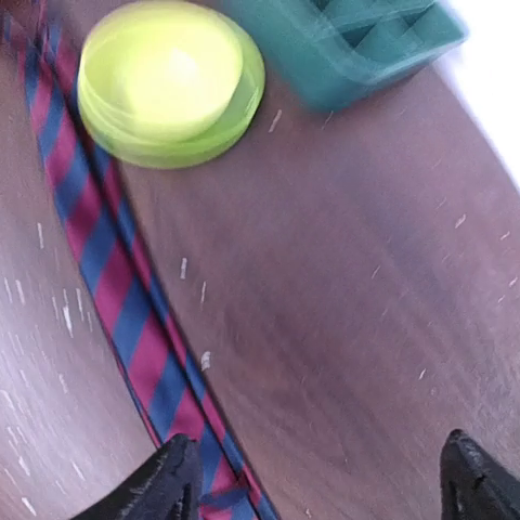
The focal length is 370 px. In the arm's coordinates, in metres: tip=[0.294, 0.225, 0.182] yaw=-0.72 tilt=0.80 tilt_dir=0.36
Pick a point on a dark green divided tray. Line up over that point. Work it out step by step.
Dark green divided tray: pixel (362, 54)
Going straight down, the gripper lands at: (212, 394)
Gap right in the image ~ 0.121 m
Gap up in the image ~ 0.326 m
Image right, in the arm's axes = (cos(yaw), sin(yaw)) = (cos(-0.72), sin(-0.72)) = (0.752, -0.659)
Image up, in the arm's axes = (-sin(yaw), cos(yaw)) = (0.659, 0.752)
Move = gap right * image right + gap up * image up = 0.121 * (0.752, -0.659) + 0.326 * (0.659, 0.752) = (0.306, 0.165) m
New position = tip + move = (0.294, 0.225) + (0.306, 0.165) = (0.600, 0.390) m
Distance to move = sqrt(0.306**2 + 0.165**2) = 0.348 m
Already lined up (within 0.02 m)? 0.348 >= 0.02, so no
